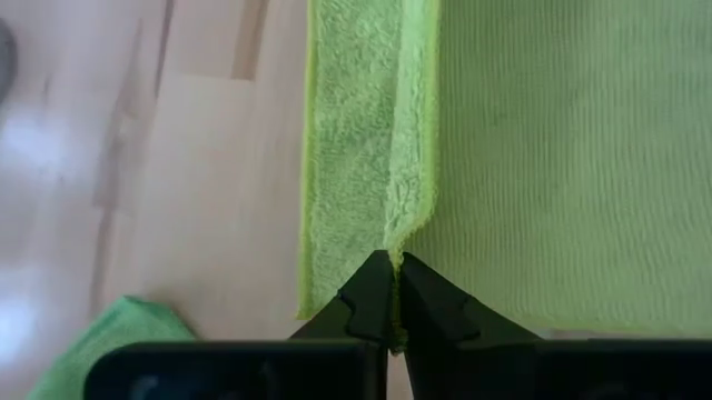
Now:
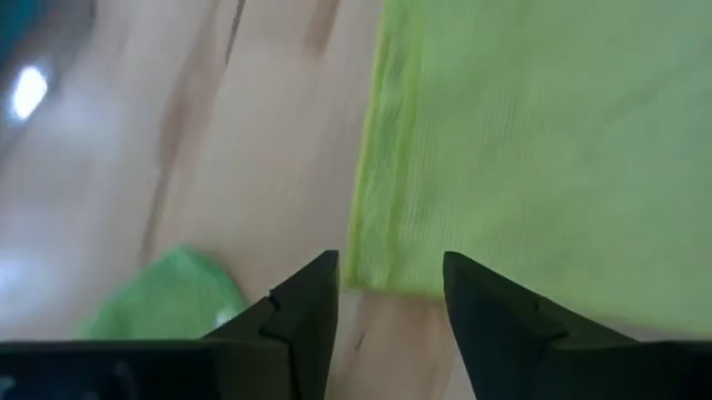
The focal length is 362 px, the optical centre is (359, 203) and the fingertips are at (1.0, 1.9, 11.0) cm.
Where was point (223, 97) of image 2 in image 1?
[158, 132]
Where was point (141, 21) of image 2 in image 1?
[67, 56]
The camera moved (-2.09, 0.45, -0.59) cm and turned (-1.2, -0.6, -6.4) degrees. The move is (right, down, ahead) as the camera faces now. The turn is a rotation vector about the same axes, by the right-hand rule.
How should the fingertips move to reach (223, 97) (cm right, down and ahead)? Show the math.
In image 1: (158, 132)
Lens distortion: small
Corrected for the turn = (158, 132) rotated by (1.2, 0.6, 6.4) degrees = (171, 103)
Shift in x = 171 − 223 = -52 px
Pixels from centre = 171 − 359 = -188 px
Depth = (focal length × move right − pixels from centre × move ahead) ÷ shift = (362 × (-2.09) − (-188) × (-0.59)) ÷ (-52) = (-756.58 − 110.92) ÷ (-52) = -867.5 ÷ (-52) = 16.7 cm
Right of the camera = (x − centre x) × depth ÷ focal length = (223 − 359) × 16.7 ÷ 362 = -6.3 cm
Down from the camera = (y − centre y) × depth ÷ focal length = (97 − 203) × 16.7 ÷ 362 = -4.9 cm
From the fingertips = (right, down, depth) − fingertips = (-6.3, -4.9, 16.7) − (1.0, 1.9, 11.0) = (-7.3, -6.8, 5.7) cm
Between the fingers? no
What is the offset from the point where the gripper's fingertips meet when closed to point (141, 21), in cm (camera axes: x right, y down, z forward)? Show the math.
In image 1: (67, 56)
Lens distortion: small
Corrected for the turn = (67, 56) rotated by (1.2, 0.6, 6.4) degrees = (89, 17)
Shift in x = 89 − 141 = -52 px
Pixels from centre = 89 − 359 = -270 px
Depth = (focal length × move right − pixels from centre × move ahead) ÷ shift = (362 × (-2.09) − (-270) × (-0.59)) ÷ (-52) = (-756.58 − 159.3) ÷ (-52) = -915.88 ÷ (-52) = 17.6 cm
Right of the camera ≈ -10.7 cm
Down from the camera ≈ -9.0 cm
From the fingertips = (right, down, depth) − fingertips = (-10.7, -9.0, 17.6) − (1.0, 1.9, 11.0) = (-11.7, -10.9, 6.6) cm
Between the fingers? no
